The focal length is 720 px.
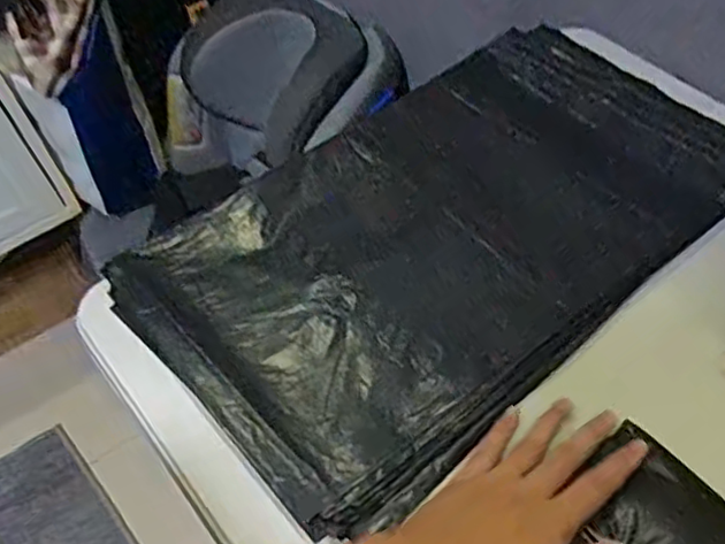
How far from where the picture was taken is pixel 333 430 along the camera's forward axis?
492 millimetres

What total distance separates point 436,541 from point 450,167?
1.125 ft

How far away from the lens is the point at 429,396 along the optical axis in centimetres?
49.9

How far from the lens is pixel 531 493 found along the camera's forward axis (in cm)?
42.6

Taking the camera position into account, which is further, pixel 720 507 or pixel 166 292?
pixel 166 292

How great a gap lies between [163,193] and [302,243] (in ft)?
2.901

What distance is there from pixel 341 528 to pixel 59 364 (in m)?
1.206

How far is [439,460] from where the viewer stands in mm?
475

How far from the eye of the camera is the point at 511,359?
511 mm

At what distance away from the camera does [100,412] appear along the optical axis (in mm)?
1421

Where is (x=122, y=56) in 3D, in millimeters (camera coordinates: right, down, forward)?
(-343, -310, 1138)

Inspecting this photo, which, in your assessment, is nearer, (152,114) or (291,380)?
(291,380)

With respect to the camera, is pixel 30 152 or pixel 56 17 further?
pixel 30 152

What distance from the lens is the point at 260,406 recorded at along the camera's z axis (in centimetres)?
50.9

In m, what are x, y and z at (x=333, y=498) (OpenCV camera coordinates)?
(-0.018, 0.144, 0.457)

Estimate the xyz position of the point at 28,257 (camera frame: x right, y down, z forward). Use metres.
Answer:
(-0.604, -0.023, 1.422)

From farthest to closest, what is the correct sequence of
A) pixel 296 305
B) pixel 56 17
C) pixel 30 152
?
pixel 30 152 → pixel 56 17 → pixel 296 305

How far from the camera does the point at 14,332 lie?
154.6 centimetres

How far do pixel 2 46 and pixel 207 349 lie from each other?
860 mm

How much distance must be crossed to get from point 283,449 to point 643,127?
16.94 inches

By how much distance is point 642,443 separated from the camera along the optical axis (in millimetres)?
455

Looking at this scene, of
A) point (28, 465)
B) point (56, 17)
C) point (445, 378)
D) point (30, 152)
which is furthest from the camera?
point (28, 465)

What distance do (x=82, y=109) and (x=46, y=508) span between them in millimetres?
667
